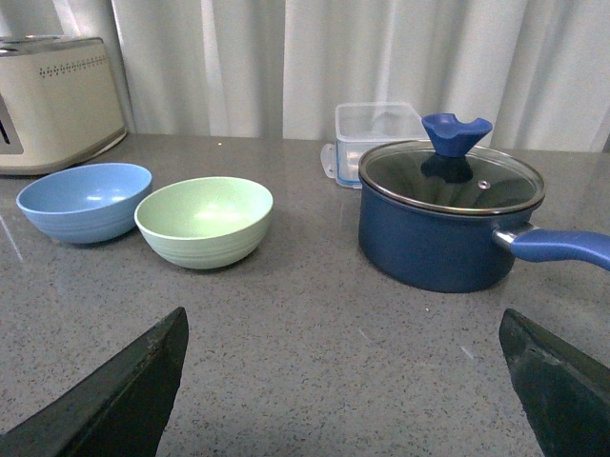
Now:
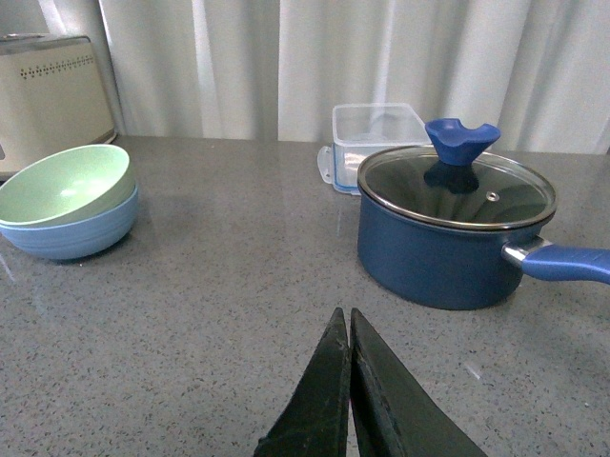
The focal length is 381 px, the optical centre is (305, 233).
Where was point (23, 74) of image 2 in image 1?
[42, 73]
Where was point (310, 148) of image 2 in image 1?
[313, 145]
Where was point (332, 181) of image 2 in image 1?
[334, 176]
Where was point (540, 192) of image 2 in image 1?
[530, 182]
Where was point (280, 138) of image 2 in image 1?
[285, 136]
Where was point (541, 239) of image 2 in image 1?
[531, 225]
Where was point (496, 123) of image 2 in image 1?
[493, 121]
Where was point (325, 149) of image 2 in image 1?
[328, 146]
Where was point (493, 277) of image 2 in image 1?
[485, 260]
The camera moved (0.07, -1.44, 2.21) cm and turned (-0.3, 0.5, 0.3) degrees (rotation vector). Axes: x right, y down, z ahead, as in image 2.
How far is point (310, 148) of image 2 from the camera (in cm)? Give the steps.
In image 1: (313, 145)
Lens distortion: small
Without the rotation = (313, 145) rotated by (0.3, -0.5, -0.3) degrees = (309, 143)
Parallax in y = 143 − 148 = -5 px, too small to triangulate
Depth ≈ 70.1 cm
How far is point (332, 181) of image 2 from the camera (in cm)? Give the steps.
In image 1: (334, 176)
Lens distortion: small
Without the rotation = (334, 176) rotated by (0.3, -0.5, -0.3) degrees = (330, 174)
Parallax in y = 174 − 181 = -7 px, too small to triangulate
Depth ≈ 54.3 cm
